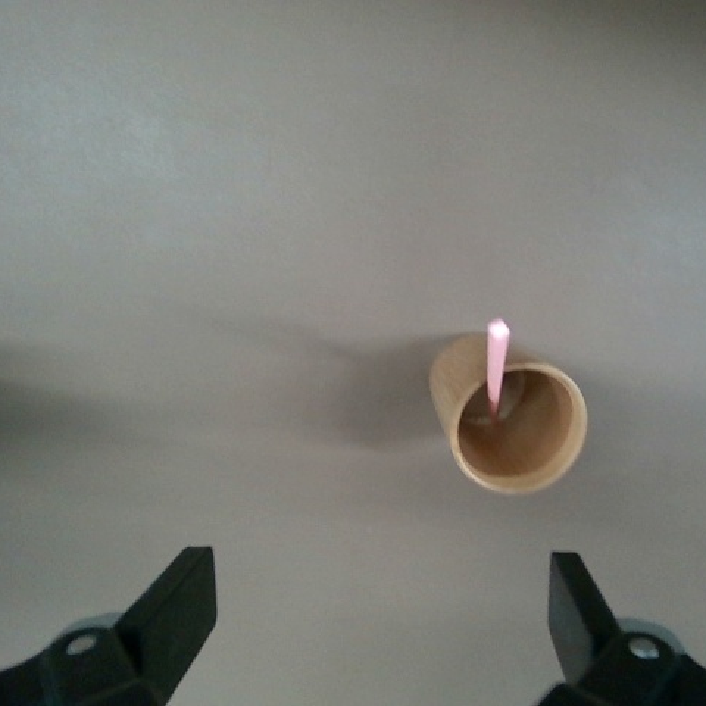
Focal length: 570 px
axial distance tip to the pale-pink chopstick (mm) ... 131
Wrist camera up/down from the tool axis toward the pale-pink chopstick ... up
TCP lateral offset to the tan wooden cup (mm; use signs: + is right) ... 80
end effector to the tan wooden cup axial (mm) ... 248
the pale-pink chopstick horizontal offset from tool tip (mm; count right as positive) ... 48
